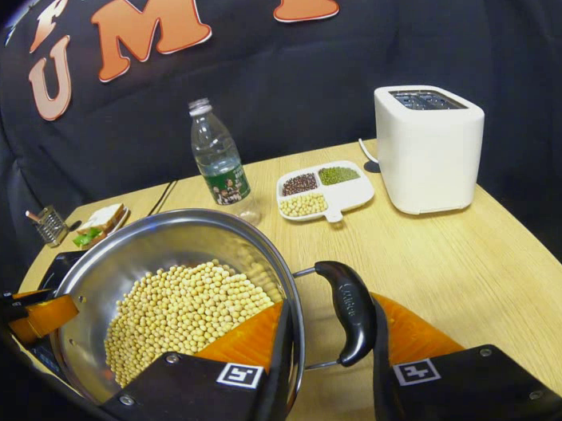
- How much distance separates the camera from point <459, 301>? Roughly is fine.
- I'd say 0.19 meters.
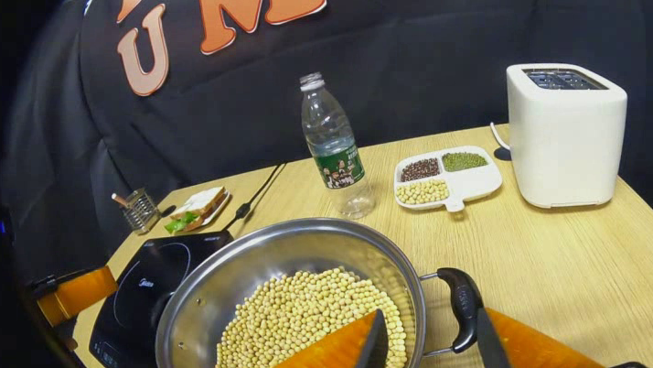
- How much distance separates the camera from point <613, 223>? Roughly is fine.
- I'd say 0.20 meters.
